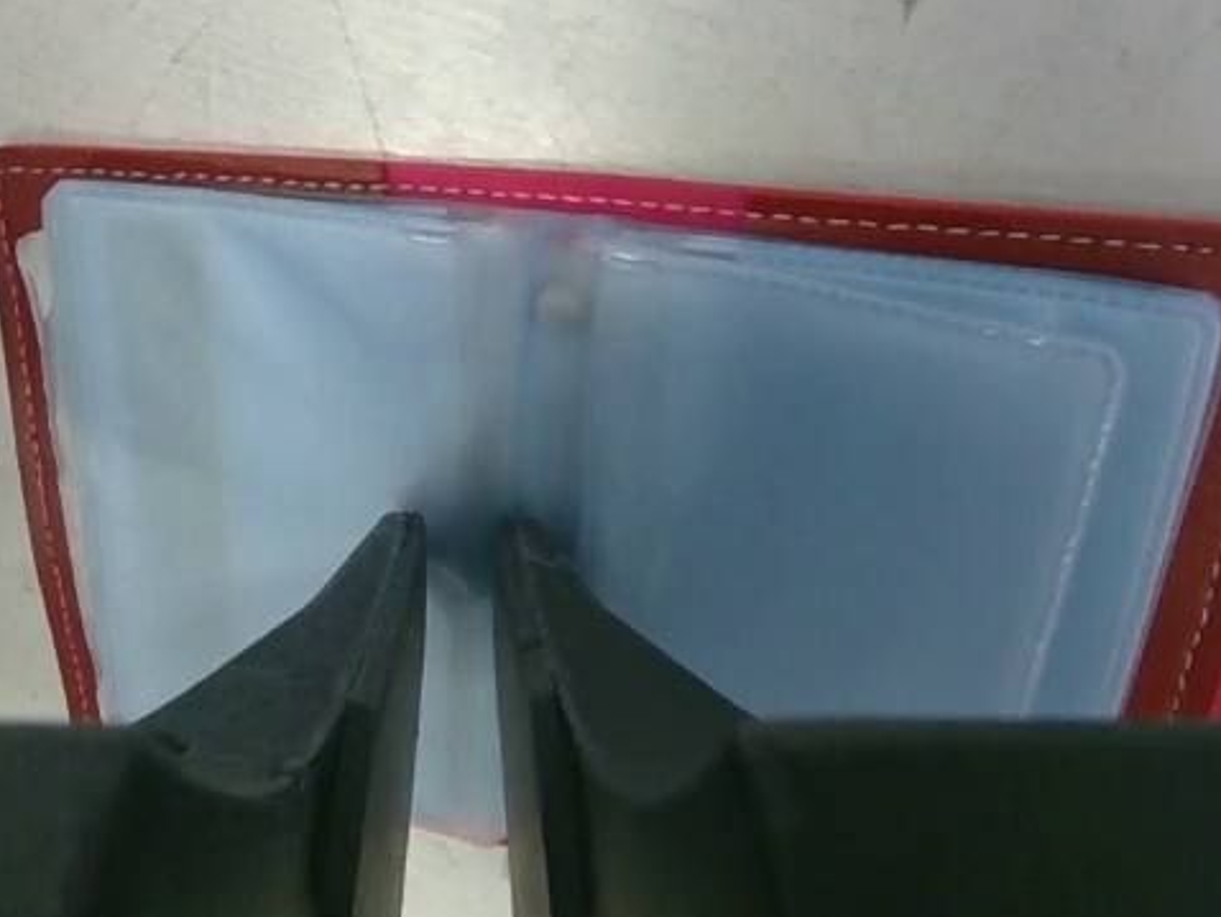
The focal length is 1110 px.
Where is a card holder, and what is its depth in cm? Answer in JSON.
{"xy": [828, 440], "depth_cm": 13.2}
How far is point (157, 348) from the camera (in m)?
0.156
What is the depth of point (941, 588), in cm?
13.5
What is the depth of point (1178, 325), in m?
0.117
